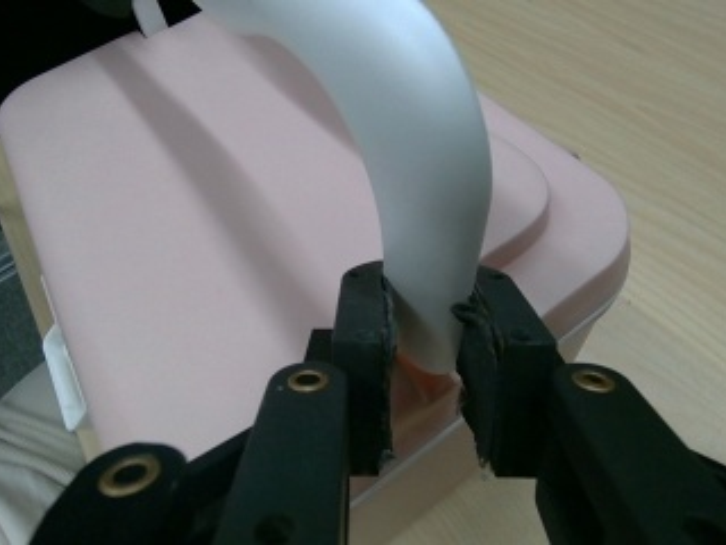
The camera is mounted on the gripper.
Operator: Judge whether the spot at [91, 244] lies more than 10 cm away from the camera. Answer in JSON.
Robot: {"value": true}
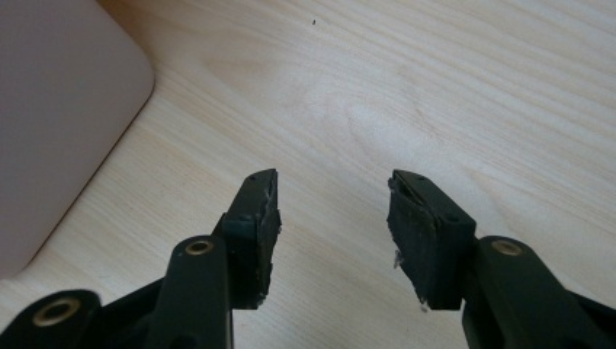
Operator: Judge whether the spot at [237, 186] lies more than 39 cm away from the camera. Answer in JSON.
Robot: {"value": false}
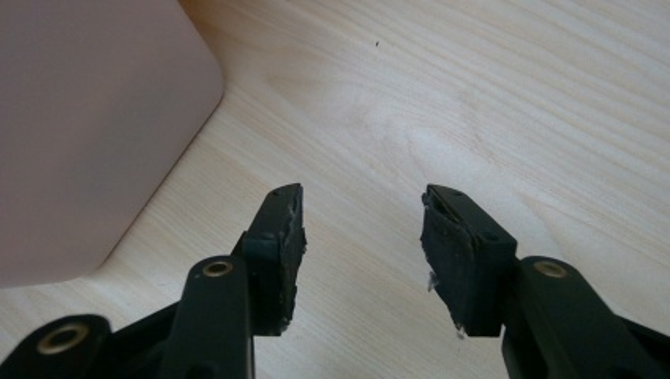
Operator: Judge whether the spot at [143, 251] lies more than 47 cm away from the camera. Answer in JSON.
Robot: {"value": false}
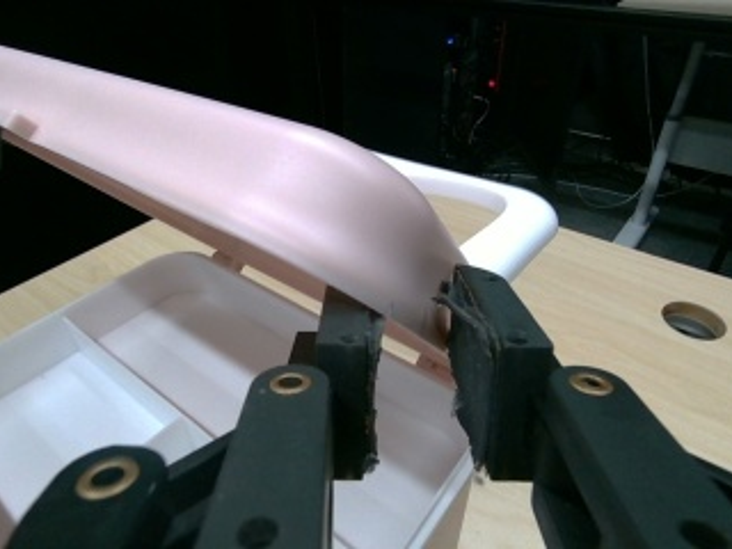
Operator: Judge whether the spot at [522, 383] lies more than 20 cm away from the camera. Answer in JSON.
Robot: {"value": false}
